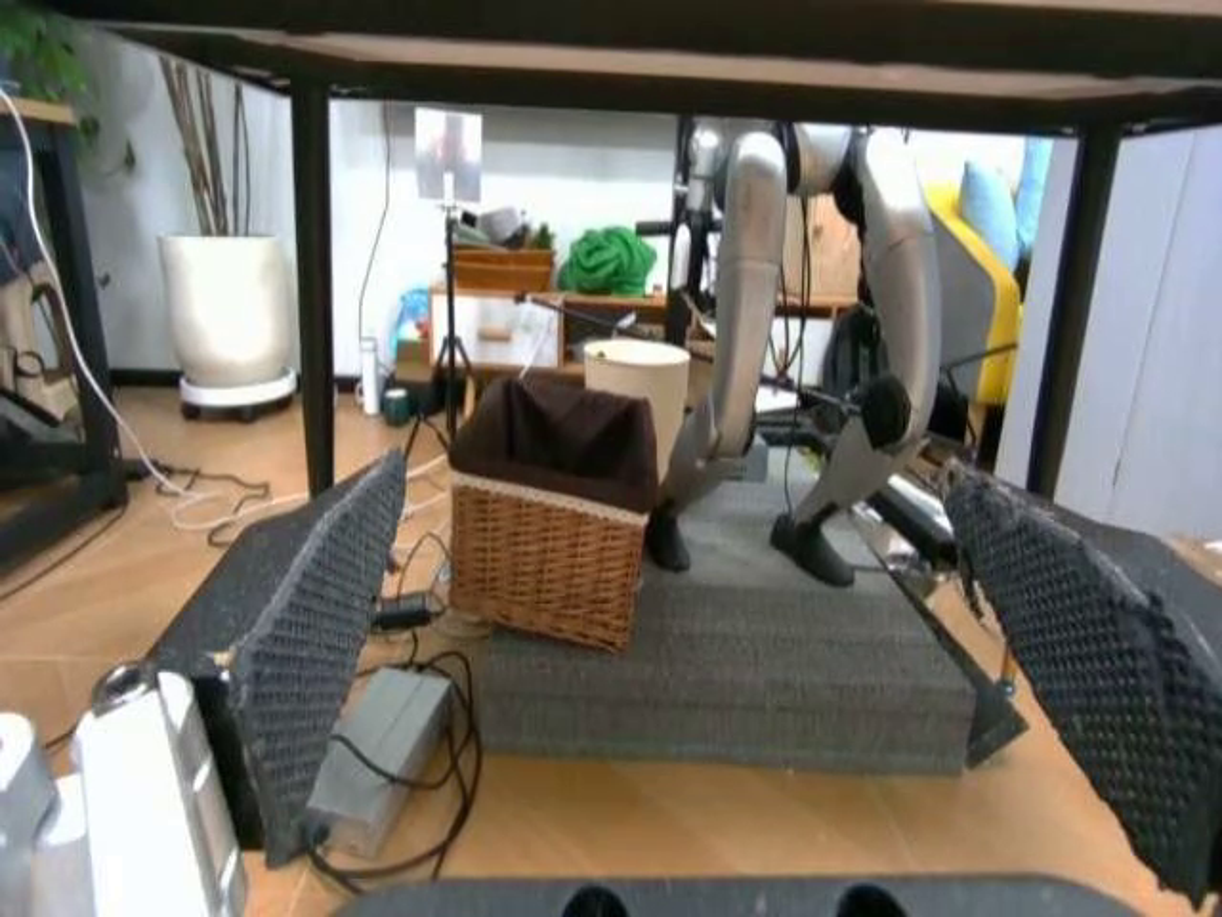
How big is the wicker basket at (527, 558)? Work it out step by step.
Physical size ≈ 28.9 cm
Edge pixels: (452, 542), (637, 583)
Size in pixels = √((637 − 452)² + (583 − 542)²) = 189 px
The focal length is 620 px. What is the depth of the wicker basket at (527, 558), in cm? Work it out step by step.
Depth = focal length × physical size ÷ size in pixels = 620 × 28.9 ÷ 189 = 94.8 cm
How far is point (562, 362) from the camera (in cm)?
232.0
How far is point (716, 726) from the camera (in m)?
0.95
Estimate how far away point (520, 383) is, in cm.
128.3
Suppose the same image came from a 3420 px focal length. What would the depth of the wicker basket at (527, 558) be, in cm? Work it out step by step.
Depth = focal length × physical size ÷ size in pixels = 3420 × 28.9 ÷ 189 = 523.0 cm
